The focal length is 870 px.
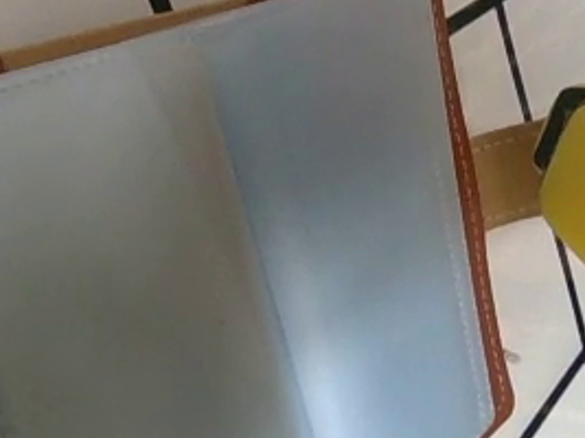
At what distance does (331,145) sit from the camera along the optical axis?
0.141 metres

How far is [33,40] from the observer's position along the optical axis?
0.387 feet

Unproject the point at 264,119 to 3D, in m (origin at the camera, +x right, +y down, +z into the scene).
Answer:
(-0.004, -0.015, 0.130)

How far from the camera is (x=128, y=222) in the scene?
10.7 cm

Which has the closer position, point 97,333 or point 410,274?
point 97,333

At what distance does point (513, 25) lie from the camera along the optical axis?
21.5 cm

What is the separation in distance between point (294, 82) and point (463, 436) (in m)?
0.080

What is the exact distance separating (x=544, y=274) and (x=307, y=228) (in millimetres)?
107

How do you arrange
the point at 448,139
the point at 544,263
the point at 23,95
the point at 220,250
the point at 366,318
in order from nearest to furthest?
the point at 23,95
the point at 220,250
the point at 366,318
the point at 448,139
the point at 544,263

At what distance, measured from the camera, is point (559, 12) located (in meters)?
0.233

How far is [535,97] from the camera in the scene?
22.2cm

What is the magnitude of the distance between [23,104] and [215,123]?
0.104ft

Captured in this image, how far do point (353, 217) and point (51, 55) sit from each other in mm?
55

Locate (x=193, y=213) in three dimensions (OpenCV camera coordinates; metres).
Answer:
(-0.013, -0.001, 0.116)

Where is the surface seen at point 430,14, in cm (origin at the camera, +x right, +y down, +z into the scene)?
(2.6, -3.8, 16.5)

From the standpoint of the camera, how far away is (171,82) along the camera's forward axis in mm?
115

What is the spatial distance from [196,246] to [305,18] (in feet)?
0.145

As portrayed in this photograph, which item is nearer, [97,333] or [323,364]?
[97,333]

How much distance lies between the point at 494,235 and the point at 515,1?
59 mm

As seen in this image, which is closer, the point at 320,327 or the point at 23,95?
the point at 23,95

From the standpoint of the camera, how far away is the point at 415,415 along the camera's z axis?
15.7cm

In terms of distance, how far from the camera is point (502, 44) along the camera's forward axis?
0.692 ft

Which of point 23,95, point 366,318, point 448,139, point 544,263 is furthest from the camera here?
point 544,263
